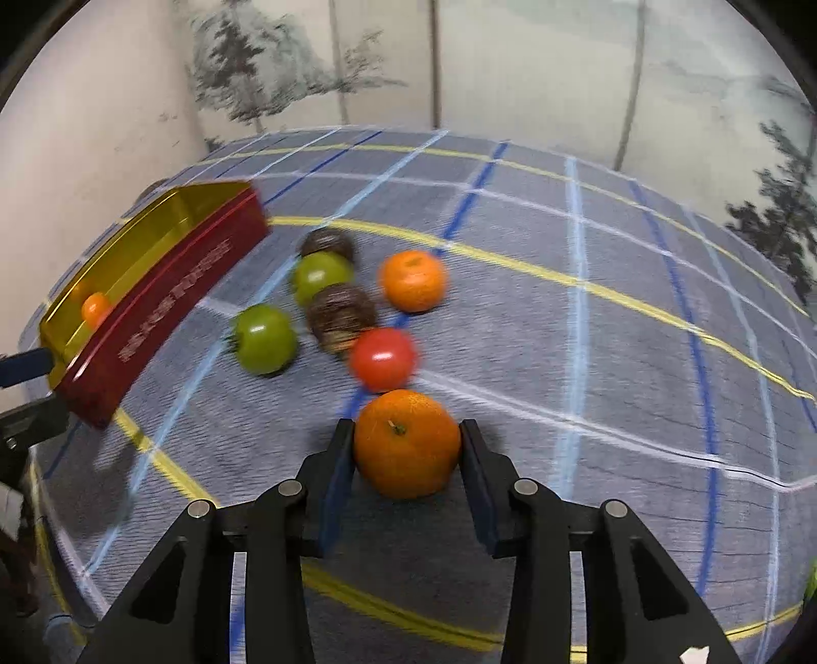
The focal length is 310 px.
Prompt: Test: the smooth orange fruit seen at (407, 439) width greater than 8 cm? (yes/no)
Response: no

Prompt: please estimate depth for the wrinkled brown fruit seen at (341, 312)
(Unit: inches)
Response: 5.6

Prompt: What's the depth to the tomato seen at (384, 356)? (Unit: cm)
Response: 13.6

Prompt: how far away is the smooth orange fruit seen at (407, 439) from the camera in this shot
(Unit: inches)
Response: 3.8

